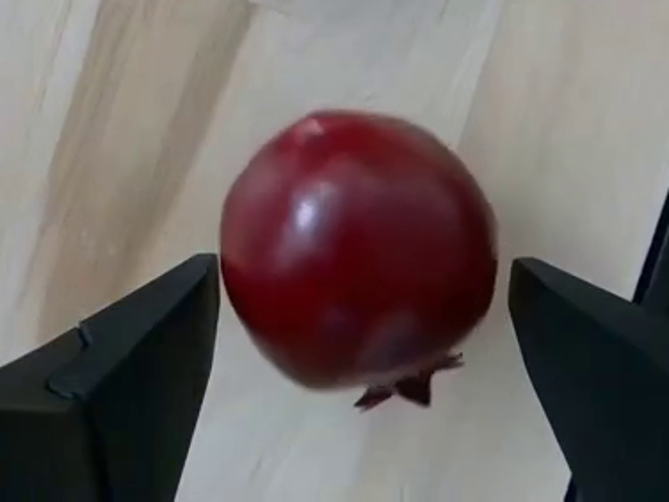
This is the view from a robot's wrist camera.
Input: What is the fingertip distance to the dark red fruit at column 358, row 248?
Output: approximately 1.9 centimeters
